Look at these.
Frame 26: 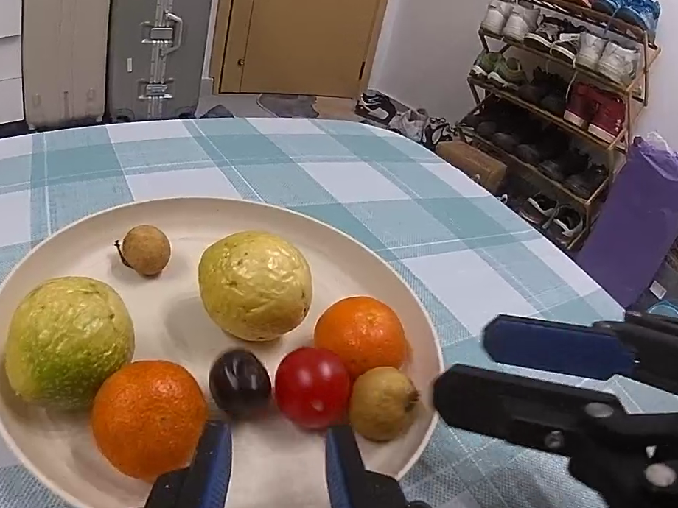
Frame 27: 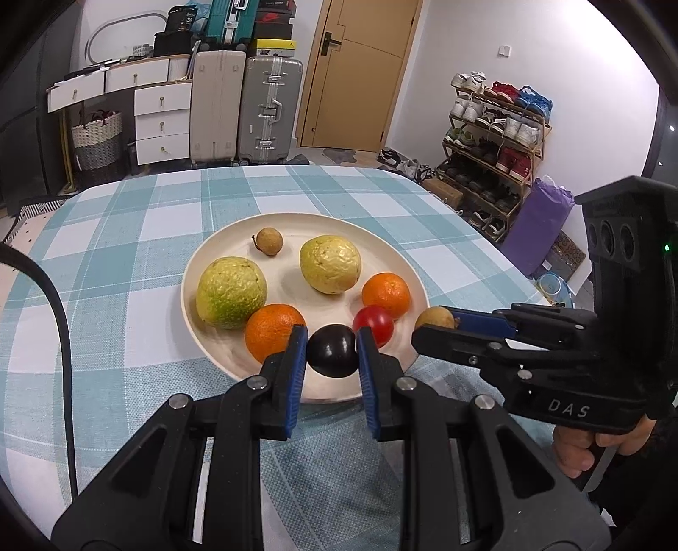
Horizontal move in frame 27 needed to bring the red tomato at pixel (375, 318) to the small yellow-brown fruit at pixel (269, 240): left.
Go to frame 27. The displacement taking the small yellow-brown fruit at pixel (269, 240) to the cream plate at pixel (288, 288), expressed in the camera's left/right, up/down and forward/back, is 0.020 meters right, 0.042 meters down and 0.013 meters back.
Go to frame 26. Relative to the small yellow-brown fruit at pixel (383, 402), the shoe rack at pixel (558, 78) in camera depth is farther.
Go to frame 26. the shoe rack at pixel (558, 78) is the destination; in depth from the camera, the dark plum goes farther
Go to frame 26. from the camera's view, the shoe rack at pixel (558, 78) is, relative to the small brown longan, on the right.
